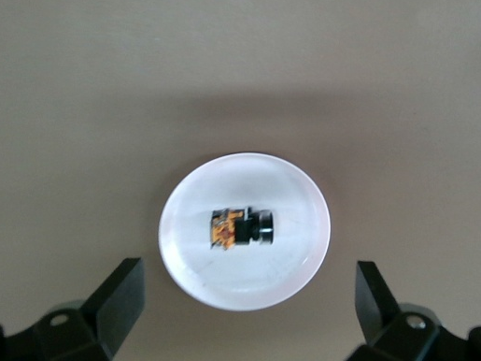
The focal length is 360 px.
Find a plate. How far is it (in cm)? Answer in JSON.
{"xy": [254, 276], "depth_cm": 42.5}
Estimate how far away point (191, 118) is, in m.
0.380
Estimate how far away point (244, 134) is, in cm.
39.0
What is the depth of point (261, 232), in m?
0.385
